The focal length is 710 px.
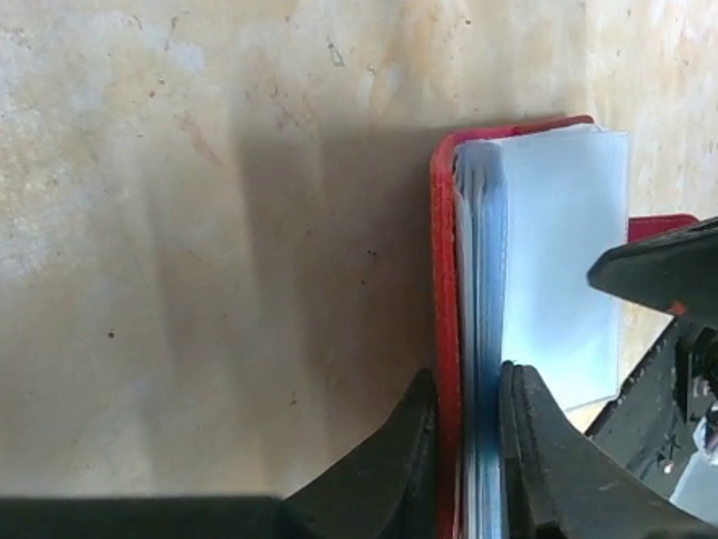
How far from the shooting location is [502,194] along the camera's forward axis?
0.129 metres

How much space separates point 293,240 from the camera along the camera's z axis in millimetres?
154

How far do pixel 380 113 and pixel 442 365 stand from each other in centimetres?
6.6

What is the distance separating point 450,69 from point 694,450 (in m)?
0.350

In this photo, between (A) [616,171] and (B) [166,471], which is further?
(A) [616,171]

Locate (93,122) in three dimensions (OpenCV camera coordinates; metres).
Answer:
(-0.040, -0.023, 0.119)

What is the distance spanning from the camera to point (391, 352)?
18.5 cm

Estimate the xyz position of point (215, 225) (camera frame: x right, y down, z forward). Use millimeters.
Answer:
(-26, -8, 139)

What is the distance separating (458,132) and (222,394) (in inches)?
3.64

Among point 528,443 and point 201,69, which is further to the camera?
point 201,69

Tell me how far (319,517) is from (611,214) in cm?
16.5

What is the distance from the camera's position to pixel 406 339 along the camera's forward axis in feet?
0.619

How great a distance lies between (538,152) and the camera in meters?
0.187

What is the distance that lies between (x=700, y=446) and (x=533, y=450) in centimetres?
41.8

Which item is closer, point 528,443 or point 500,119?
point 528,443

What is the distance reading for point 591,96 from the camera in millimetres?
253

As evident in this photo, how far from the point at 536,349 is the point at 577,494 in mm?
124

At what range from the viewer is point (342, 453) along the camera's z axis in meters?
0.176

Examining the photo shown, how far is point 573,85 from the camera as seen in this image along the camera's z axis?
241mm

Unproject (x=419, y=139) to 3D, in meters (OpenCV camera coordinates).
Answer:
(0.016, -0.033, 0.180)

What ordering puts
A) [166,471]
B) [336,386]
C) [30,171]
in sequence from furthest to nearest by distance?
[336,386], [166,471], [30,171]

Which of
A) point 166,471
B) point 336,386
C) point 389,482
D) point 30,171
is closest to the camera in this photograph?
point 389,482

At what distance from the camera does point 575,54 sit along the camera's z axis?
239 mm
